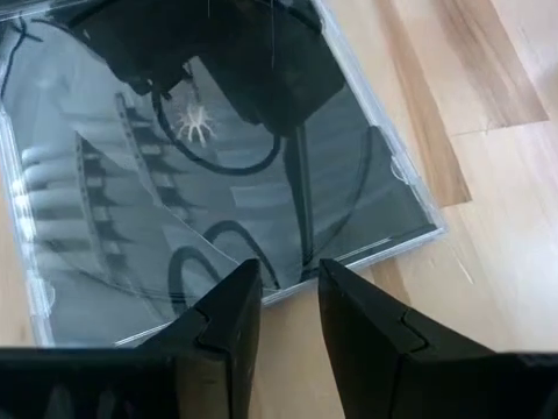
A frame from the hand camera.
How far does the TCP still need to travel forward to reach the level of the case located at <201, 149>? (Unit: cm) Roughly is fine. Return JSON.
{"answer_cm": 3}
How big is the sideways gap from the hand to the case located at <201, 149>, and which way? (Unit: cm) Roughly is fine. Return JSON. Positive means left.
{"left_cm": 3}
